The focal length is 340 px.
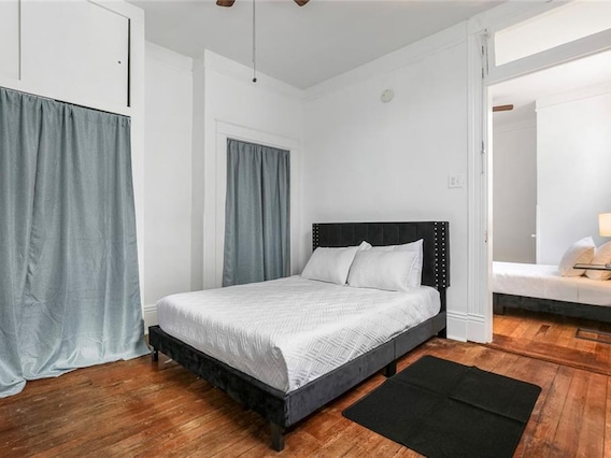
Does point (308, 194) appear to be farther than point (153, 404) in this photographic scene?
Yes

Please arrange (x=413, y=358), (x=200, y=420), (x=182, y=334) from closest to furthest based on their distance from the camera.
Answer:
1. (x=200, y=420)
2. (x=182, y=334)
3. (x=413, y=358)

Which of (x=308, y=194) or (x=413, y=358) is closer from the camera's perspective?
(x=413, y=358)

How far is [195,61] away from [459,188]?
299 cm

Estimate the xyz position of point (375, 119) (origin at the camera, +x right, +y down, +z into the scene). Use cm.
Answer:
(77, -120, 376)

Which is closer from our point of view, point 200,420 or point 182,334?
point 200,420

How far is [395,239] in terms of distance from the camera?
3.46m

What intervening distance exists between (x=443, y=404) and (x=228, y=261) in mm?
2473

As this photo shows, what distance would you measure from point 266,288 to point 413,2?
269cm

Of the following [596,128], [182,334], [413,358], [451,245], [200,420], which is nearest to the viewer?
[200,420]

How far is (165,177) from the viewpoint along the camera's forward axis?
346 cm

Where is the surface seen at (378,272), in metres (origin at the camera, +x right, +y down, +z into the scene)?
(0.63, 0.38, 2.99)

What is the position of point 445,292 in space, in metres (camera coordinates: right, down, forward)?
(1.31, 0.60, 3.25)

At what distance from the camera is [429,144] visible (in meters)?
3.36

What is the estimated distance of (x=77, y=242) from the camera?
2.45m

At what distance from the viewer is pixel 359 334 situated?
6.79ft

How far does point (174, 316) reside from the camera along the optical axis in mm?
2339

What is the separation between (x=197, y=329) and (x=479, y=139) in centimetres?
278

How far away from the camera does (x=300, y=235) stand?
15.1ft

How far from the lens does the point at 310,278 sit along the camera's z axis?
3.52 meters

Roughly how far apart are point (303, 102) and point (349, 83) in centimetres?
77

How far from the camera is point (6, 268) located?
2.12 m

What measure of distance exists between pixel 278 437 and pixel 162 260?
2.40 meters
